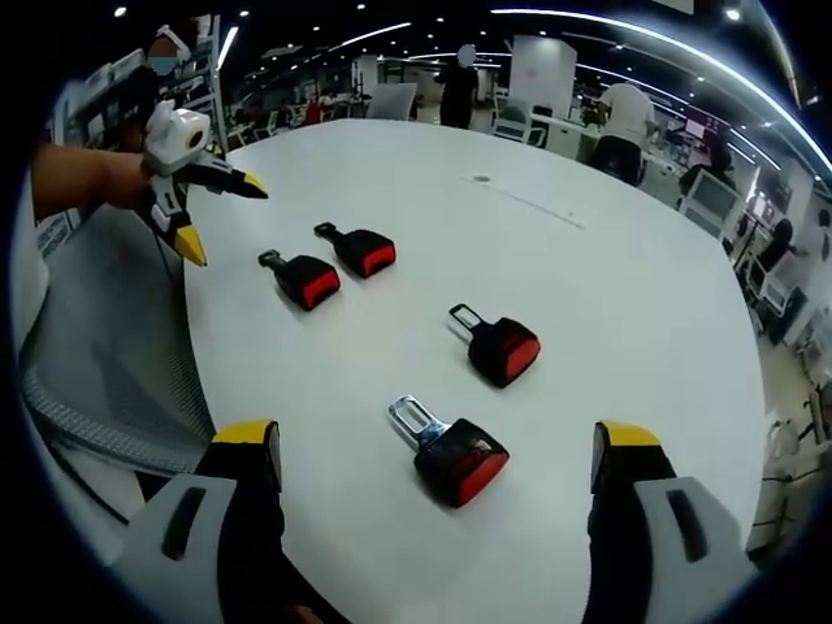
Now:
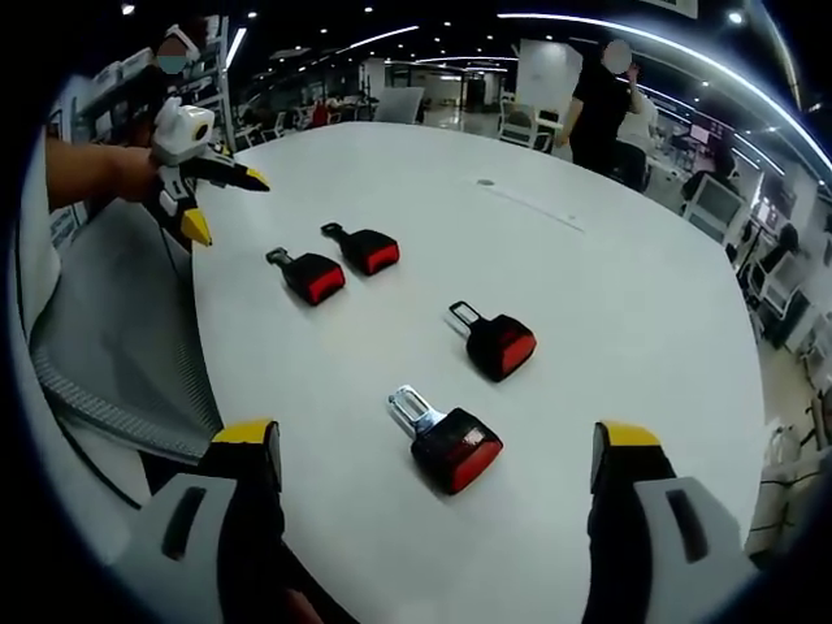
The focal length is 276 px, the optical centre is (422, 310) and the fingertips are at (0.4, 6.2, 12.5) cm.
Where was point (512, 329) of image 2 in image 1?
[516, 333]
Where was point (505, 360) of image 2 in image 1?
[509, 366]
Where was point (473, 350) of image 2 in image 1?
[476, 355]
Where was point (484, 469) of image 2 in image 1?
[490, 481]
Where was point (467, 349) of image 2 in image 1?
[469, 354]
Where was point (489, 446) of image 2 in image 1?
[496, 458]
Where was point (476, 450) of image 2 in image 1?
[482, 462]
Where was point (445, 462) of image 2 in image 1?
[450, 475]
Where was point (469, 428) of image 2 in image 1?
[475, 440]
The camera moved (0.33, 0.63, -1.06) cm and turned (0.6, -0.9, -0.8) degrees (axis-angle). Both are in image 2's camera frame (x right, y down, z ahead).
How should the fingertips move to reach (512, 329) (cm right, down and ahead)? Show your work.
Match in image 1: (516, 333)
Lens distortion: small
Corrected for the turn = (516, 333) rotated by (-0.6, 0.9, 0.8) degrees = (521, 337)
Shift in x = 521 - 512 = 9 px, too small to triangulate
Estimated depth ~ 23.9 cm
Right of the camera ~ 8.2 cm
Down from the camera ~ 1.7 cm
From the fingertips = (right, down, depth) - fingertips = (8.2, 1.7, 23.9) - (0.4, 6.2, 12.5) = (7.8, -4.5, 11.4) cm
Is that point where the fingertips would close? no
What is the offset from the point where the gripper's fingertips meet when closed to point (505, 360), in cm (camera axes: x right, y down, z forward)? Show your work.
Match in image 1: (509, 366)
Lens distortion: small
Corrected for the turn = (509, 366) rotated by (-0.6, 0.9, 0.8) degrees = (513, 371)
Shift in y = 371 - 360 = 11 px
Pixels from centre = 371 - 310 = 61 px
Depth = (focal length * move down - pixels from centre * move ahead) / shift = (276 * 0.63 - 61 * (-1.06)) / 11 = (173.88 - (-64.66)) / 11 = 238.54 / 11 = 21.7 cm
Right of the camera ~ 6.8 cm
Down from the camera ~ 4.1 cm
From the fingertips = (right, down, depth) - fingertips = (6.8, 4.1, 21.7) - (0.4, 6.2, 12.5) = (6.4, -2.1, 9.2) cm
Is that point where the fingertips would close? no
